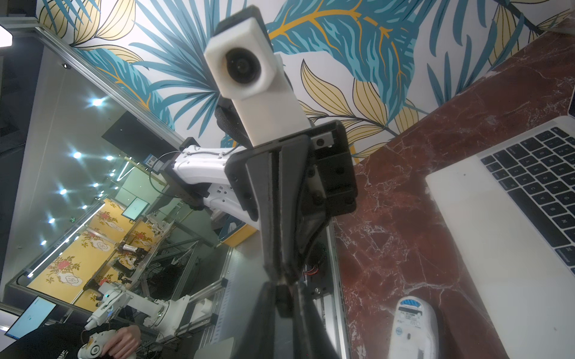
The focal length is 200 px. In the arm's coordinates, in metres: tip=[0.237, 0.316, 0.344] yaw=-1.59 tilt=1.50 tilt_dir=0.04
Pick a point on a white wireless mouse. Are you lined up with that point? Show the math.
White wireless mouse: pixel (411, 330)
Where the gripper would land if lowered vertically: (284, 292)
Error right in the picture ≈ -0.024 m, ignoring height (the point only appears right of the landing spot because of the viewpoint)
Error up in the picture ≈ 0.089 m, ignoring height (the point only appears below the landing spot because of the viewpoint)
Picture right, in the arm's axes = (cos(yaw), sin(yaw)) = (cos(-1.59), sin(-1.59)) = (-0.019, -1.000)
Picture up, in the arm's axes = (-sin(yaw), cos(yaw)) = (1.000, -0.019)
Move = error right × picture right + error up × picture up = -0.024 × (-0.019, -1.000) + 0.089 × (1.000, -0.019) = (0.089, 0.022) m
Target = tip + move = (0.237, 0.316) + (0.089, 0.022) = (0.326, 0.338) m
Distance to move = √(0.089² + 0.022²) = 0.092 m
Lined up (within 0.02 m)? 0.092 ≥ 0.02, so no
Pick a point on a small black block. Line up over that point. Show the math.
Small black block: pixel (282, 300)
Where the gripper would land if lowered vertically: (284, 292)
Error right in the picture ≈ 0.004 m
Error up in the picture ≈ -0.008 m
Picture right, in the arm's axes = (cos(yaw), sin(yaw)) = (cos(-1.59), sin(-1.59)) = (-0.019, -1.000)
Picture up, in the arm's axes = (-sin(yaw), cos(yaw)) = (1.000, -0.019)
Move = error right × picture right + error up × picture up = 0.004 × (-0.019, -1.000) + (-0.008) × (1.000, -0.019) = (-0.008, -0.004) m
Target = tip + move = (0.237, 0.316) + (-0.008, -0.004) = (0.229, 0.312) m
Distance to move = √((-0.008)² + (-0.004)²) = 0.009 m
Lined up to begin with (within 0.02 m)? 0.009 < 0.02, so yes
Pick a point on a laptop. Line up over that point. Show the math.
Laptop: pixel (497, 217)
Where the gripper would land if lowered vertically: (284, 292)
Error right in the picture ≈ 0.165 m
Error up in the picture ≈ 0.186 m
Picture right, in the arm's axes = (cos(yaw), sin(yaw)) = (cos(-1.59), sin(-1.59)) = (-0.019, -1.000)
Picture up, in the arm's axes = (-sin(yaw), cos(yaw)) = (1.000, -0.019)
Move = error right × picture right + error up × picture up = 0.165 × (-0.019, -1.000) + 0.186 × (1.000, -0.019) = (0.183, -0.169) m
Target = tip + move = (0.237, 0.316) + (0.183, -0.169) = (0.420, 0.147) m
Distance to move = √(0.183² + (-0.169)²) = 0.249 m
Lined up to begin with (within 0.02 m)? 0.249 ≥ 0.02, so no
